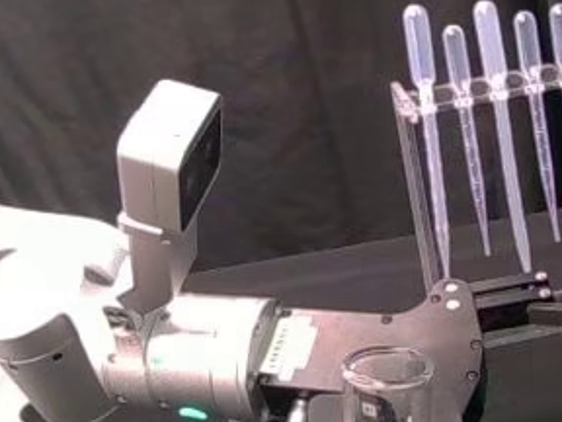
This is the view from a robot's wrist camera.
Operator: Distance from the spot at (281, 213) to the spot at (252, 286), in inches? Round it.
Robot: Around 24 inches
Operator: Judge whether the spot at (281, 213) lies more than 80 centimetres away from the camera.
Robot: Yes
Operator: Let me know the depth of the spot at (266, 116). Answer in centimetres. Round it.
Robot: Around 127 centimetres
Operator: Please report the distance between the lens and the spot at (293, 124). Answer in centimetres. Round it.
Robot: Around 126 centimetres
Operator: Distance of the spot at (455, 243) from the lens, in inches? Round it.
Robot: Around 28 inches
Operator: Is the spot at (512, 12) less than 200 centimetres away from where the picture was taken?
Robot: Yes
